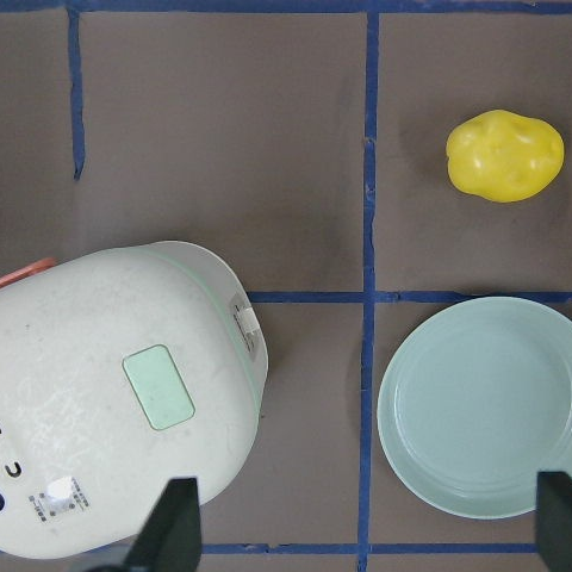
Panning which way, right or left, would be a mistake if you want the green button at (155, 378) centred in the shot?
A. left
B. right
Answer: B
Before grasping, the arm should get the green plate at (493, 396) into the image centre. Should the camera yaw left or right?
A. left
B. right
Answer: B
Suppose a robot must pull the green plate at (493, 396), not push it, so it ends up further off-centre in the image. Which side of the green plate at (493, 396) should the gripper hold, left or right?
A. left
B. right
Answer: B
